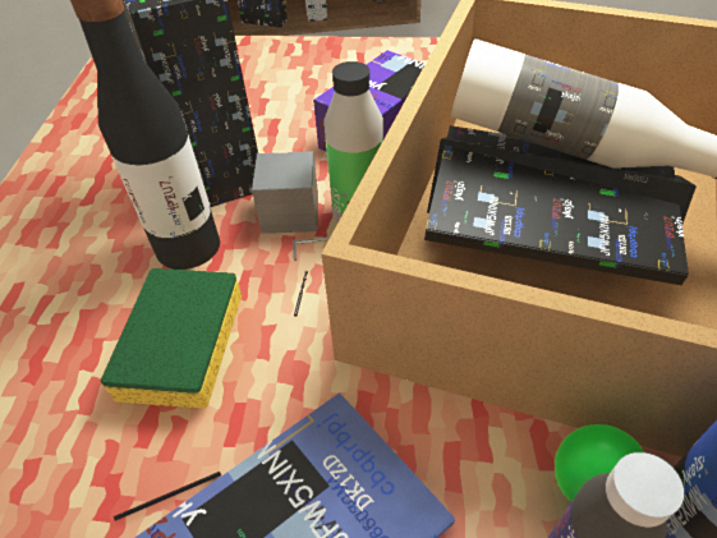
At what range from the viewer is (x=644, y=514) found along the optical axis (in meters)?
0.243

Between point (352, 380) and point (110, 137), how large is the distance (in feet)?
0.824

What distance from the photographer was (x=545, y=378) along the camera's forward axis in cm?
38.2

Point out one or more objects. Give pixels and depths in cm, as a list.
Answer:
- bottle (350, 132): 48.4 cm
- box (196, 68): 49.1 cm
- cube (285, 192): 52.4 cm

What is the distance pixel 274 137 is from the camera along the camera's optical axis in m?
0.666

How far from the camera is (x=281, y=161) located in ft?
1.795

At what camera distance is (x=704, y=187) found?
22.80 inches

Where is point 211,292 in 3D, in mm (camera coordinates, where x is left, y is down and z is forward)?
(119, 19, 474)

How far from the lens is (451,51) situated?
555 mm

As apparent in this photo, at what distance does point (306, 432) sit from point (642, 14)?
1.657 ft

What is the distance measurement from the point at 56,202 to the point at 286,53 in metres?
0.358

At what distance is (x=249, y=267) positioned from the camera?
20.88 inches

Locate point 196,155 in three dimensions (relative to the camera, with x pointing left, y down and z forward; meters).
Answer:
(0.147, -0.103, 0.542)

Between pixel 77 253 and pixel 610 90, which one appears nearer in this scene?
pixel 610 90

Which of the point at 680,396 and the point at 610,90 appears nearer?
the point at 680,396

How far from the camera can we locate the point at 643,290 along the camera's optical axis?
491mm

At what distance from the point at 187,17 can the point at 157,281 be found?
0.675 feet
